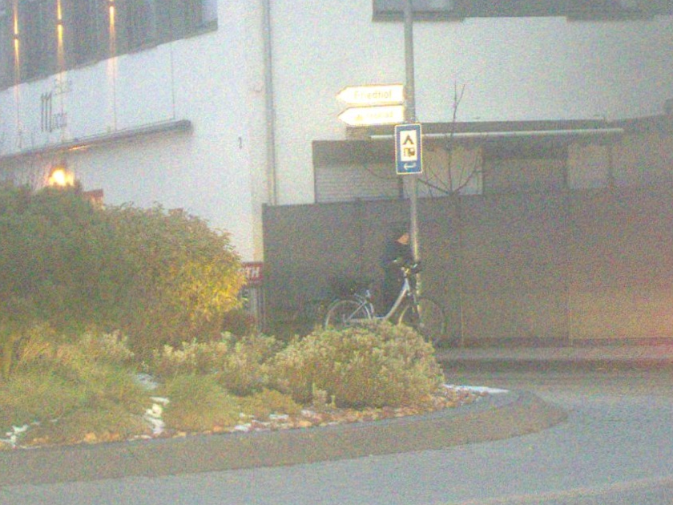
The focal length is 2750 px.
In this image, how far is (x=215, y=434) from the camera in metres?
15.5

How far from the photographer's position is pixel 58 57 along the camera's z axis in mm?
48610

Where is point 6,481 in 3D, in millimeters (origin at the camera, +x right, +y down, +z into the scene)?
(-1647, 1136, 13632)

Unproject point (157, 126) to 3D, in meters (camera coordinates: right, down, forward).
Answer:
(-2.81, -1.98, 43.07)

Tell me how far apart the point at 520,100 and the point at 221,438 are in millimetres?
24631

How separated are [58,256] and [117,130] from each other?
30.0 metres

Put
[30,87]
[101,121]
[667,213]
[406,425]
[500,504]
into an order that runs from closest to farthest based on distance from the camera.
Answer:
[500,504]
[406,425]
[667,213]
[101,121]
[30,87]

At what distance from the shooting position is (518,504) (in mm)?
13016

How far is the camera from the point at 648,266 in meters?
34.2

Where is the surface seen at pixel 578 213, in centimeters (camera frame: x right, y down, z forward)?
(300, -48, 3445)

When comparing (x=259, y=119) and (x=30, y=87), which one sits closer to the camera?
(x=259, y=119)

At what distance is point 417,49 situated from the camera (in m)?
39.0

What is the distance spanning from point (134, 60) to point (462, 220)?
10.0m

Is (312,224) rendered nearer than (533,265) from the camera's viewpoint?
No

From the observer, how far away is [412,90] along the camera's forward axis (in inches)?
1409

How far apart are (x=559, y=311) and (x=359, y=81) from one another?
162 inches

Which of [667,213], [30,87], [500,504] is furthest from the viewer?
[30,87]

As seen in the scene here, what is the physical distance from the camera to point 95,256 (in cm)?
1527

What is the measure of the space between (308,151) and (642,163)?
524 cm

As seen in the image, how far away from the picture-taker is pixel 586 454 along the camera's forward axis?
15.9m

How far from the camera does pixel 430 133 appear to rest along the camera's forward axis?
3559 cm

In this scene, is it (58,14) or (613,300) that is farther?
(58,14)

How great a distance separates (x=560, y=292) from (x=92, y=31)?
1410cm
